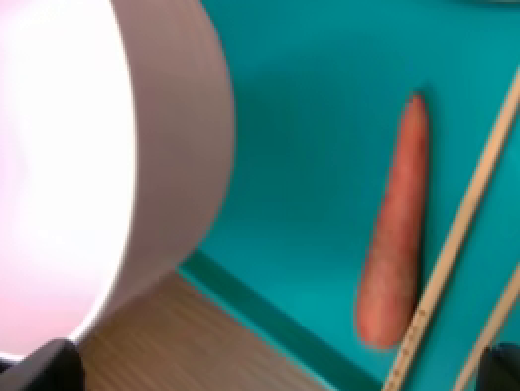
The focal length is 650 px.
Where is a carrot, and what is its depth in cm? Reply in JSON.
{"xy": [390, 278], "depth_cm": 31.5}
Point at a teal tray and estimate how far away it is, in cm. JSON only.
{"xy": [346, 34], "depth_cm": 35.9}
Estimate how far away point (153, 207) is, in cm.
14.8
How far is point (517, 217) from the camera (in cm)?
30.9
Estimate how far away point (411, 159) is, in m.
0.320
